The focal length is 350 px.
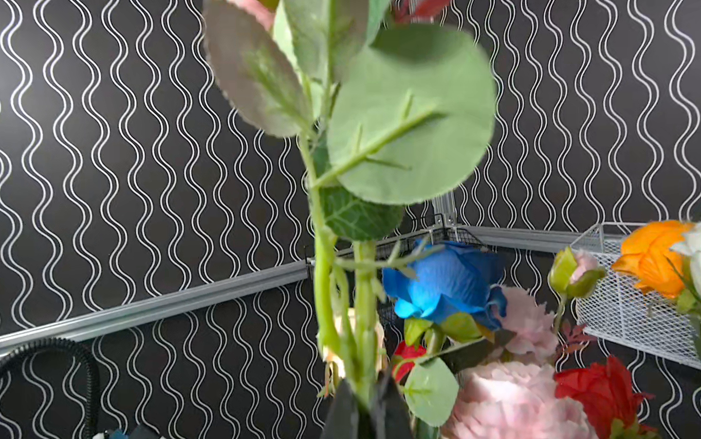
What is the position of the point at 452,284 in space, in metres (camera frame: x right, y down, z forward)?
(0.053, 0.031, 0.179)

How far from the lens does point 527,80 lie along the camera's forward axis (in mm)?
614

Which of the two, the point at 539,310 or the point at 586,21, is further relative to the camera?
the point at 586,21

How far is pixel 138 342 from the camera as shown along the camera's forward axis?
1.971 ft

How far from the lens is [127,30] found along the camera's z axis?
22.30 inches

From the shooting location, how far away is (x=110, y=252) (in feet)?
1.901

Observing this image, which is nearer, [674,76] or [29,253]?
[674,76]

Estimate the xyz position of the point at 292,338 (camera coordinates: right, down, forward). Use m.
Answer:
(-0.114, 0.219, 0.706)

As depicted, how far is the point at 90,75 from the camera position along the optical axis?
0.552 metres

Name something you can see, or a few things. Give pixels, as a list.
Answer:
- stem [362,326]

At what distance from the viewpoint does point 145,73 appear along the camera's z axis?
581 mm

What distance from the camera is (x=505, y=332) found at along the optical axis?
19.4 centimetres

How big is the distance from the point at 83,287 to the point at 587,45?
866mm

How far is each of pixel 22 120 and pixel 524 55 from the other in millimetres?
820

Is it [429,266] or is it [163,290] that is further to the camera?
[163,290]

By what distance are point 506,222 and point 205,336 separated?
0.617 m

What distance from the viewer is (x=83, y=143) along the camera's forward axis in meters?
0.554

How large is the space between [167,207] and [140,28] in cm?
27.6
